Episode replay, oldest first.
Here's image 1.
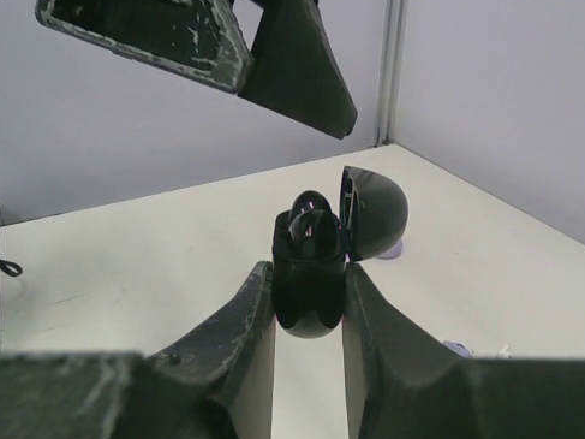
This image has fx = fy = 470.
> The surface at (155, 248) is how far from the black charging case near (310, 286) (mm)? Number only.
530
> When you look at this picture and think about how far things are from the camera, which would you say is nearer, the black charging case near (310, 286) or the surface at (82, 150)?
black charging case near (310, 286)
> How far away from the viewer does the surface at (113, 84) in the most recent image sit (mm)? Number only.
729
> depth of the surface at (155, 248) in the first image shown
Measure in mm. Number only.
619
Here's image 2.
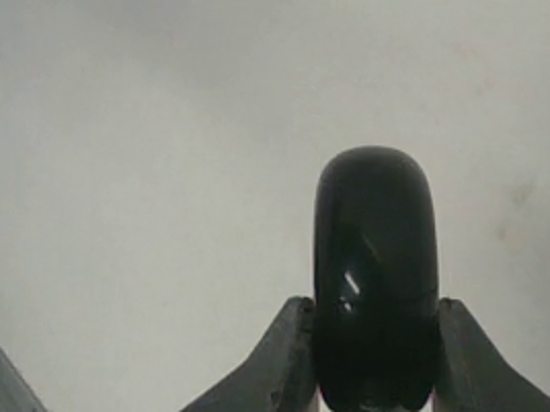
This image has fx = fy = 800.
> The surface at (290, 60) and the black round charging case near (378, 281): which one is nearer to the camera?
black round charging case near (378, 281)
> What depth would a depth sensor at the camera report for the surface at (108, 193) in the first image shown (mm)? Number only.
804
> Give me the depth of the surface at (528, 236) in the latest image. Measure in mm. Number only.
253
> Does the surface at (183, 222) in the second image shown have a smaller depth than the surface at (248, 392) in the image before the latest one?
no
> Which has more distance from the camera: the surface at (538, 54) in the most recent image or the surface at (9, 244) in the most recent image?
surface at (9, 244) in the most recent image
